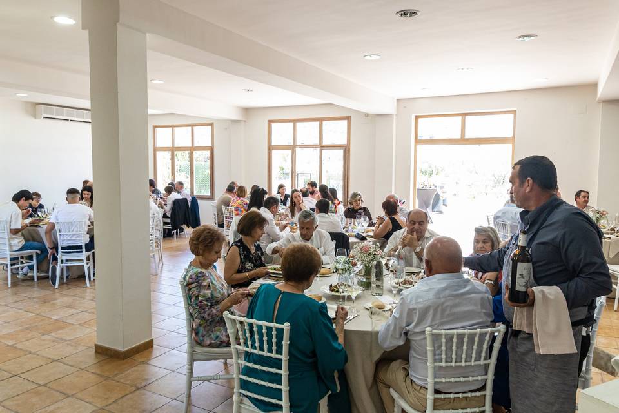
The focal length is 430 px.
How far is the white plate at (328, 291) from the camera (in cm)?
290.0
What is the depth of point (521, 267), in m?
1.82
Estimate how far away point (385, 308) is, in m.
2.63
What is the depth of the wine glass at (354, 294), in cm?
289.8
